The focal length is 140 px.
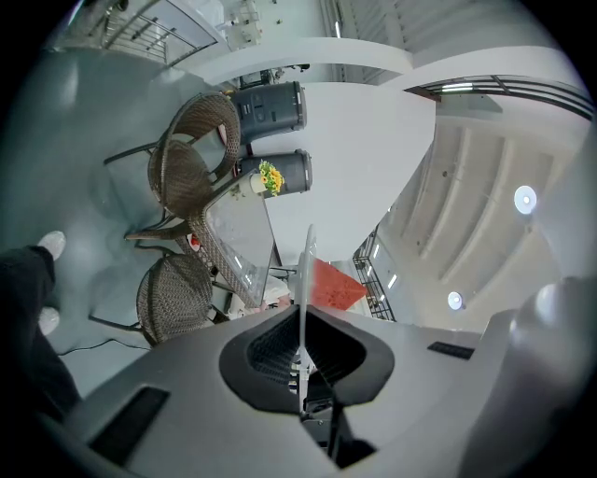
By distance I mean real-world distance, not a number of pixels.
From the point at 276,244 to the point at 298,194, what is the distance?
4.519 feet

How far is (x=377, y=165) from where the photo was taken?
2.230m

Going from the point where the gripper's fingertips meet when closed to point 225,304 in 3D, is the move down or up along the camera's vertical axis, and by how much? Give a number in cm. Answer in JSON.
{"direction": "down", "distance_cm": 69.1}

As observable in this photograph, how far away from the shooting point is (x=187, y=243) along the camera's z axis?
0.581 meters

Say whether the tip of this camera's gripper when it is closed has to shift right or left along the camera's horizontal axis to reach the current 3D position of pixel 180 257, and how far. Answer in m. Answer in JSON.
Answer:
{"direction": "left", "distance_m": 0.521}

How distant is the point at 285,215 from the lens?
293.5cm

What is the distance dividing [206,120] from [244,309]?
149.7 centimetres

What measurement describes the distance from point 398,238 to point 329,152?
6.610m

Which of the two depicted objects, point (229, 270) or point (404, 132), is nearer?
point (229, 270)

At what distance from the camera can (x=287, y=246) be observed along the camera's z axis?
3472mm

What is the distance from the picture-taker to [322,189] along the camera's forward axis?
2584mm

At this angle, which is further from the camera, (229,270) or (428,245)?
(428,245)

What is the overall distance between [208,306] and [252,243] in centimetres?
42.2

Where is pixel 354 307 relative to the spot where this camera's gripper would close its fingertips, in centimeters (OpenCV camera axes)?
(179.4, 230.9, 414.8)

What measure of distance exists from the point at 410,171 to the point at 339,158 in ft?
5.041

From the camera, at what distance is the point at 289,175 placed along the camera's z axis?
1725 mm

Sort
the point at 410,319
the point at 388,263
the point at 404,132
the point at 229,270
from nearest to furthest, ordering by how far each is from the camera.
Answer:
the point at 229,270 → the point at 404,132 → the point at 410,319 → the point at 388,263

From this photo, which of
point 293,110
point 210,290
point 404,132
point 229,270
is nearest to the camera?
point 229,270

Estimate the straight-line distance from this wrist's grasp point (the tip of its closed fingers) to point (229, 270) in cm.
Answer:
47.4

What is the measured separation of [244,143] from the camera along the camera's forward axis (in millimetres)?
1687

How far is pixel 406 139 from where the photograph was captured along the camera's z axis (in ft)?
6.105

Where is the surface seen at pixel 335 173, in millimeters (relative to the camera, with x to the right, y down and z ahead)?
(634, -1156, 2370)

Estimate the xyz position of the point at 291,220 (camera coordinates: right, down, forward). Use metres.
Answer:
(-0.187, -0.356, 3.025)

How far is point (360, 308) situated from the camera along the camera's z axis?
4075 mm

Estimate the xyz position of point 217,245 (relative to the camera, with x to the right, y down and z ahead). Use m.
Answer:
(-0.270, 0.026, 0.423)

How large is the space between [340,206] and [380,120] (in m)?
1.740
